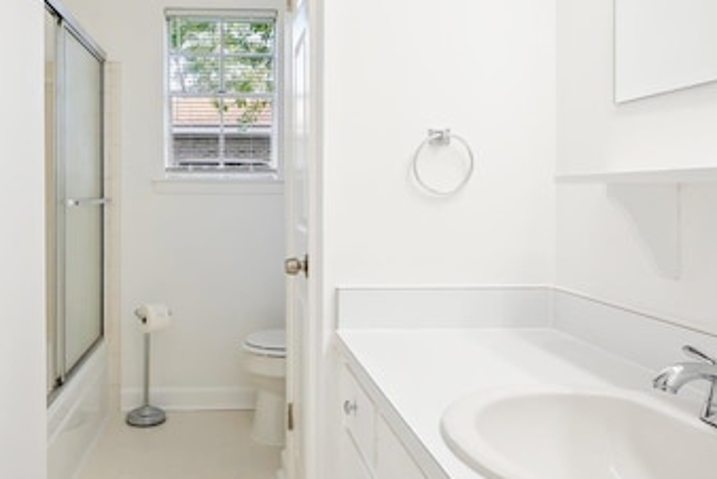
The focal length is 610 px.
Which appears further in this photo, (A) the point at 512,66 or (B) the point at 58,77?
(B) the point at 58,77

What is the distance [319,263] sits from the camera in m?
1.52

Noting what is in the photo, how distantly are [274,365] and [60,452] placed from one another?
0.92 meters

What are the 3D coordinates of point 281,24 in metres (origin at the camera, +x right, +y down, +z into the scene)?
(-0.43, -1.18, 3.24)

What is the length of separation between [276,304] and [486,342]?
1.99 m

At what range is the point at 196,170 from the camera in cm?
322

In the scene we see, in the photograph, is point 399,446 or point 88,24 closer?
point 399,446

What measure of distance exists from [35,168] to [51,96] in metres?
0.92

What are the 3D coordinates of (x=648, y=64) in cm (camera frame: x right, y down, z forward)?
(55, -35, 129)

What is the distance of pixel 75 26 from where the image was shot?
2.33 m

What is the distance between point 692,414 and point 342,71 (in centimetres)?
96

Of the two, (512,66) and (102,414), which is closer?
(512,66)

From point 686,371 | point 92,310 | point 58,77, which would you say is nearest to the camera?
point 686,371

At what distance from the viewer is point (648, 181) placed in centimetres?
111

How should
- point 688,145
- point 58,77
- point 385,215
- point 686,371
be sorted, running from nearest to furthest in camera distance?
point 686,371 < point 688,145 < point 385,215 < point 58,77

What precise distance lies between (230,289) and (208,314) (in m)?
0.18

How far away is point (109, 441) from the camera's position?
2691 millimetres

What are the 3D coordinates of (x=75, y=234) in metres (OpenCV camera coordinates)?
(-1.23, -0.02, 2.49)

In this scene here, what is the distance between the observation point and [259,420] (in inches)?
112

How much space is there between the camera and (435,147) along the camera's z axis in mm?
1542

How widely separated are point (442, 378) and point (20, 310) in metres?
0.91

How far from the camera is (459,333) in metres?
1.52

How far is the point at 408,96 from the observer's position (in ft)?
4.98
